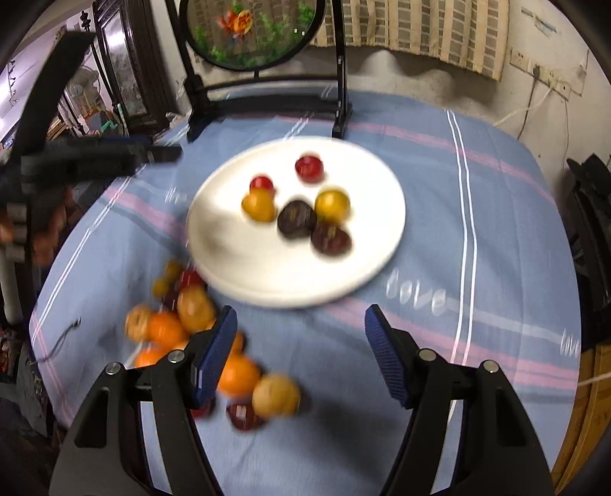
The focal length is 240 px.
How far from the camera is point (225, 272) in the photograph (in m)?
0.234

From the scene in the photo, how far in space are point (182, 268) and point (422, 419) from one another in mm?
267

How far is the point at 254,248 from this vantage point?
0.261 meters

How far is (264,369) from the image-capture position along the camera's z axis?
0.190m

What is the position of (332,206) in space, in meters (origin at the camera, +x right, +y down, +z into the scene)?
(0.032, -0.045, 0.243)

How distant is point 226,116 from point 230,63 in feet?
0.520

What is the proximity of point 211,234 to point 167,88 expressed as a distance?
1577mm

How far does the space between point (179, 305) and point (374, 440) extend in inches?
8.41

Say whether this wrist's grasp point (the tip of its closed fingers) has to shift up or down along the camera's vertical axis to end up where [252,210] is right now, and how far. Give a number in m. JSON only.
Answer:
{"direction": "up", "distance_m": 0.080}

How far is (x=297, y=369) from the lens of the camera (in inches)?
7.34

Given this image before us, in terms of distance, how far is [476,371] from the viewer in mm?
61

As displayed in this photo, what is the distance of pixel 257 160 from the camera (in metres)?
0.330

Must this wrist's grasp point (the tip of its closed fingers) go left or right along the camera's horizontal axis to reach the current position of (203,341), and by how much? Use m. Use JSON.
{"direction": "left", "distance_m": 0.040}

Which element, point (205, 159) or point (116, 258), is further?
point (205, 159)

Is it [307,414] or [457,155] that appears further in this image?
[457,155]

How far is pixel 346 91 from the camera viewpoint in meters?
0.347

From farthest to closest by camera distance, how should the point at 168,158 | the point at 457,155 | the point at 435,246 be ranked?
the point at 457,155 > the point at 435,246 > the point at 168,158

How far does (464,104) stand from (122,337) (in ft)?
4.122

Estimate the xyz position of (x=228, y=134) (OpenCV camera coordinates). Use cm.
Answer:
(-15.6, -24.1, 43.3)

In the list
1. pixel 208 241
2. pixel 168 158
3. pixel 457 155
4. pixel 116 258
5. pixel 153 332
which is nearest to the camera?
pixel 168 158

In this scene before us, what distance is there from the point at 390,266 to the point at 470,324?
10.6cm

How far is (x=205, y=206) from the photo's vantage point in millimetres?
287

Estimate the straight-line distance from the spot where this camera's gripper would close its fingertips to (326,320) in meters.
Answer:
0.088

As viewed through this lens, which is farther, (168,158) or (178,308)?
(178,308)

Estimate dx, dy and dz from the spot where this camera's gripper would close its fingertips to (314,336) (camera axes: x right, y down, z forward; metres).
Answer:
(0.010, 0.042, 0.072)

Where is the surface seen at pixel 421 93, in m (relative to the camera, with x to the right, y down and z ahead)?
(0.514, -0.673, 0.750)

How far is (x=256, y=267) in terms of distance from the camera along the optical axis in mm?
246
